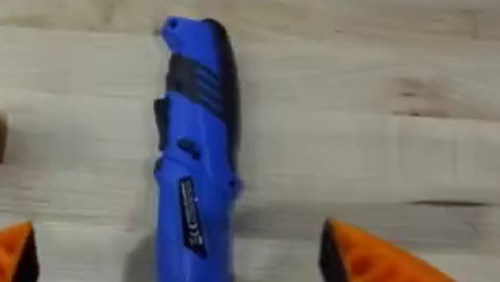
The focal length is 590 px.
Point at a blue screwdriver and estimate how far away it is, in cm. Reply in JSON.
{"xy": [198, 107], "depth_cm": 37.8}
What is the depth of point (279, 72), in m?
0.41
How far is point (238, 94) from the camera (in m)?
0.42
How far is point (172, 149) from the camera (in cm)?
37.8
